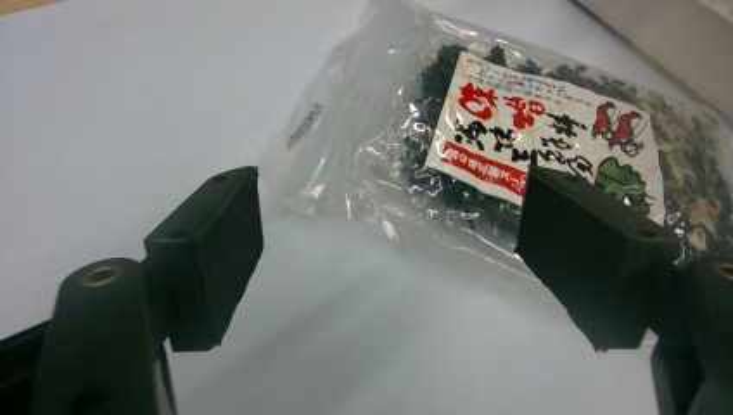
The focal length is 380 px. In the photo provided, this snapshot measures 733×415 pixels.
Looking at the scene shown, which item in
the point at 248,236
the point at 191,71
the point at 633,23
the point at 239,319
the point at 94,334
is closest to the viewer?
the point at 94,334

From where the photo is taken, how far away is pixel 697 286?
63 mm

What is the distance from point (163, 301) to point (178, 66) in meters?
0.192

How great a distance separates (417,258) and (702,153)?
0.186 m

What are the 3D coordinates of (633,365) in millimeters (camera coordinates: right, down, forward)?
(125, 74, 174)

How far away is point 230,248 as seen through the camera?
0.277ft

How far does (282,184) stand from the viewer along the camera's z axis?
0.192m

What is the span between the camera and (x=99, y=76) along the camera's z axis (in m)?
0.207

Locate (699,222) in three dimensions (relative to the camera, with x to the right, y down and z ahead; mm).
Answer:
(167, 7, 187)

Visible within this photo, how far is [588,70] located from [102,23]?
1.018 feet

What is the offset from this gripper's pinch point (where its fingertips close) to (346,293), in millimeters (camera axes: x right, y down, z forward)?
(-14, 43, 63)

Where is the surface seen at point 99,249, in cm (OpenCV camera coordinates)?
(-11.7, 1.8, 16.3)

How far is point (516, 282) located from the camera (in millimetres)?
186

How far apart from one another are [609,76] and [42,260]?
0.332m

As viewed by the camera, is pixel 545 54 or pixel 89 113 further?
pixel 545 54

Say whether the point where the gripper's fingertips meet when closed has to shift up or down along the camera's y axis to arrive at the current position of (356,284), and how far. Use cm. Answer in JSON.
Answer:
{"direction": "down", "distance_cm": 4.0}

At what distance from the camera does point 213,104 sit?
210mm

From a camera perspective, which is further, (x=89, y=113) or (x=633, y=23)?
(x=633, y=23)

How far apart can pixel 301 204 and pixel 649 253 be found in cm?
14.5

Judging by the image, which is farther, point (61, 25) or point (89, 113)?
point (61, 25)

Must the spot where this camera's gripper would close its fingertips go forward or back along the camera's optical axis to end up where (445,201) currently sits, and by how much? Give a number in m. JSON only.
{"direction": "forward", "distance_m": 0.070}

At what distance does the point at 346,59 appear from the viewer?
0.762ft

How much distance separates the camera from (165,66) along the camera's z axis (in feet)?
0.714

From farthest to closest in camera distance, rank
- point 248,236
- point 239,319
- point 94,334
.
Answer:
point 239,319, point 248,236, point 94,334

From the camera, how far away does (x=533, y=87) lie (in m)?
0.223

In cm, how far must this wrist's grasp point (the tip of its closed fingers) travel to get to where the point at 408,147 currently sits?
8.6

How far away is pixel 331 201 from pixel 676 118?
22.6 centimetres
